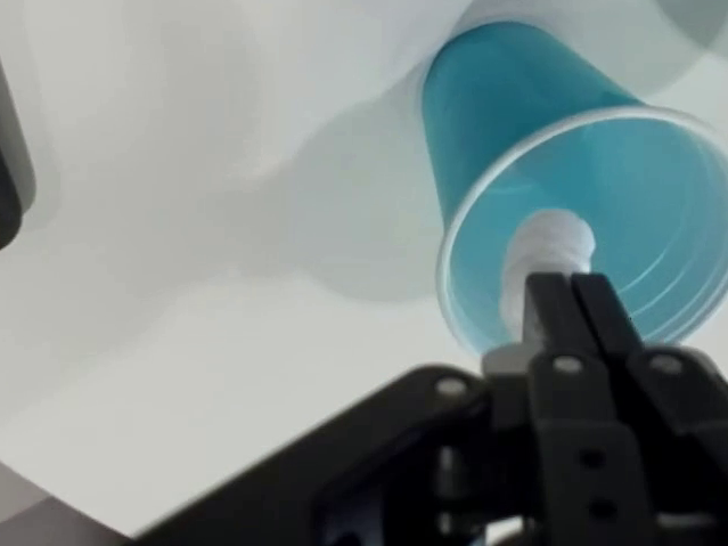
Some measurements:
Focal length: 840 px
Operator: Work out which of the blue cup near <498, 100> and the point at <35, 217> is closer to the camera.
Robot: The blue cup near <498, 100> is closer.
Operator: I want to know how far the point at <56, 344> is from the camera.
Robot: 36.3 centimeters.
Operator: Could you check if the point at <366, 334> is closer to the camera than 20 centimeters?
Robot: No
